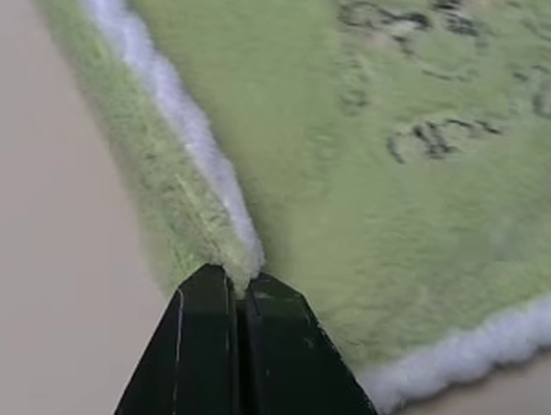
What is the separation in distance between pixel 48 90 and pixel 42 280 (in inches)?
1.88

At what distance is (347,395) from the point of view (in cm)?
9.3

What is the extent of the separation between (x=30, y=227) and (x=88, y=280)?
0.019m

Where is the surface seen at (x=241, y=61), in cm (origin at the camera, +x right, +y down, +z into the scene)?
(-0.8, -3.2, 16.0)

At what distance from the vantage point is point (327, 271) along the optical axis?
147mm

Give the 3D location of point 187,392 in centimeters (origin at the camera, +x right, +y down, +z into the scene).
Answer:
(-1.1, 2.4, 9.2)

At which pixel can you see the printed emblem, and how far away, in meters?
(431, 68), 0.162 meters

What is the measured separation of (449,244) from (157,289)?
6.2 cm

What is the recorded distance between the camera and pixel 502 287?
150 mm

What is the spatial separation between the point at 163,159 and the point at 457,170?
60mm

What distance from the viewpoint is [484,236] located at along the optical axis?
15.2 centimetres

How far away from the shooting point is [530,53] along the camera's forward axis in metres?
0.165

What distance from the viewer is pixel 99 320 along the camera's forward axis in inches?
6.16

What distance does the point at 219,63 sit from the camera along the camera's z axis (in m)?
0.159

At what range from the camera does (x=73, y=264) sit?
15.9 cm
